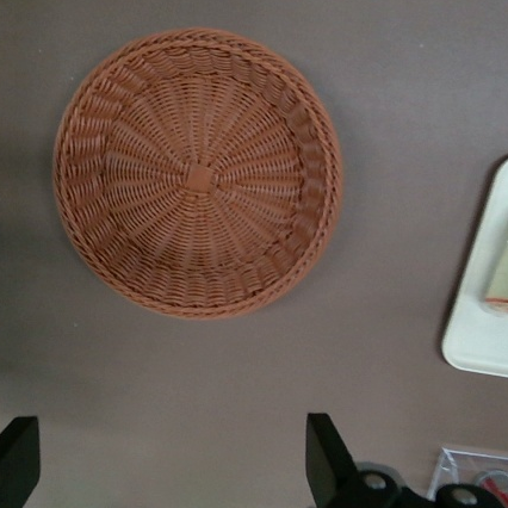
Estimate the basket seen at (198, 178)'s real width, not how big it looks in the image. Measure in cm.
Roughly 29.0cm
